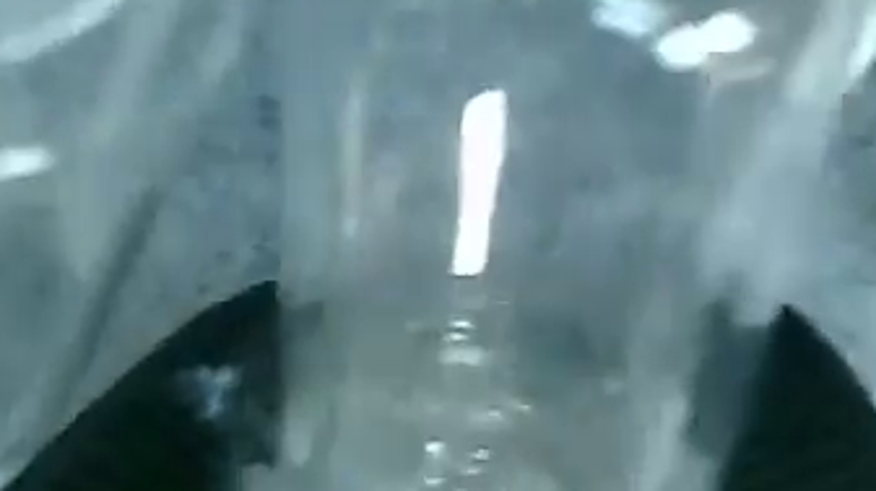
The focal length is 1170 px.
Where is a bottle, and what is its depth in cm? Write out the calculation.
Position in the image: (565, 40)
Endpoints: (287, 98), (819, 134)
Size in the image = sqrt((819 - 287)**2 + (134 - 98)**2) = 533 px
Actual size ~ 5.0 cm
Depth = focal length * actual size / size in the image = 1170 * 5.0 / 533 = 11.0 cm
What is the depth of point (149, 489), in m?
0.090
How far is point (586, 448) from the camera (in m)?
0.119
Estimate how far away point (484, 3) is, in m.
0.099
